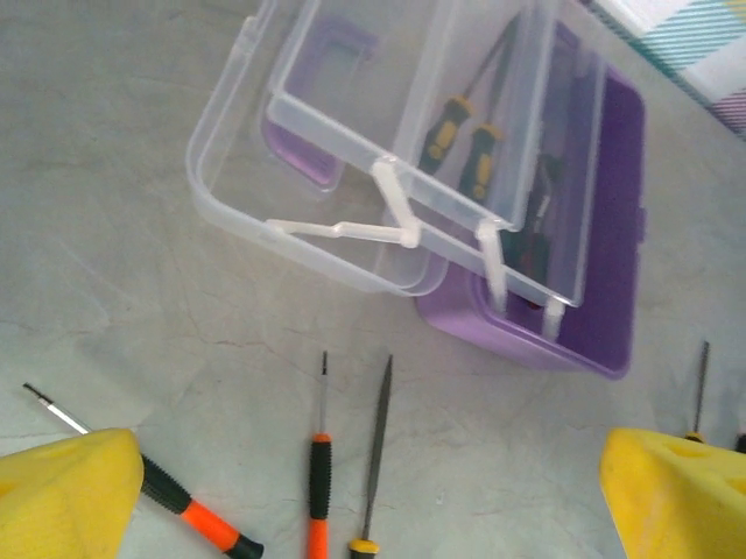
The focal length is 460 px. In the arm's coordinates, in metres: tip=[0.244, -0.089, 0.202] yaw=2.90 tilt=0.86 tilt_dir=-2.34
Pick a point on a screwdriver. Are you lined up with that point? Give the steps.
Screwdriver: pixel (161, 488)
Where the gripper would land, going straight down: (196, 420)
Error right in the picture ≈ -0.016 m
Error up in the picture ≈ -0.032 m
Picture right, in the arm's axes = (cos(yaw), sin(yaw)) = (cos(2.90), sin(2.90)) = (-0.971, 0.239)
Picture up, in the arm's axes = (-sin(yaw), cos(yaw)) = (-0.239, -0.971)
Move = error right × picture right + error up × picture up = -0.016 × (-0.971, 0.239) + (-0.032) × (-0.239, -0.971) = (0.023, 0.027) m
New position = tip + move = (0.244, -0.089) + (0.023, 0.027) = (0.267, -0.062) m
Length of the move = √(0.023² + 0.027²) = 0.035 m
Lined up (within 0.02 m)? 0.035 ≥ 0.02, so no
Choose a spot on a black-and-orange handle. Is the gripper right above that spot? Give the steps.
Black-and-orange handle: pixel (319, 480)
Where the gripper would land, going straight down: (196, 420)
Error right in the picture ≈ 0.070 m
Error up in the picture ≈ -0.034 m
Picture right, in the arm's axes = (cos(yaw), sin(yaw)) = (cos(2.90), sin(2.90)) = (-0.971, 0.239)
Picture up, in the arm's axes = (-sin(yaw), cos(yaw)) = (-0.239, -0.971)
Move = error right × picture right + error up × picture up = 0.070 × (-0.971, 0.239) + (-0.034) × (-0.239, -0.971) = (-0.060, 0.050) m
New position = tip + move = (0.244, -0.089) + (-0.060, 0.050) = (0.184, -0.039) m
Length of the move = √((-0.060)² + 0.050²) = 0.078 m
Lined up (within 0.02 m)? 0.078 ≥ 0.02, so no
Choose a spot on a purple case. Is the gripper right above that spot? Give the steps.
Purple case: pixel (595, 342)
Where the gripper would land, going straight down: (196, 420)
Error right in the picture ≈ 0.280 m
Error up in the picture ≈ 0.052 m
Picture right, in the arm's axes = (cos(yaw), sin(yaw)) = (cos(2.90), sin(2.90)) = (-0.971, 0.239)
Picture up, in the arm's axes = (-sin(yaw), cos(yaw)) = (-0.239, -0.971)
Move = error right × picture right + error up × picture up = 0.280 × (-0.971, 0.239) + 0.052 × (-0.239, -0.971) = (-0.284, 0.016) m
New position = tip + move = (0.244, -0.089) + (-0.284, 0.016) = (-0.040, -0.073) m
Length of the move = √((-0.284)² + 0.016²) = 0.284 m
Lined up (within 0.02 m)? 0.284 ≥ 0.02, so no
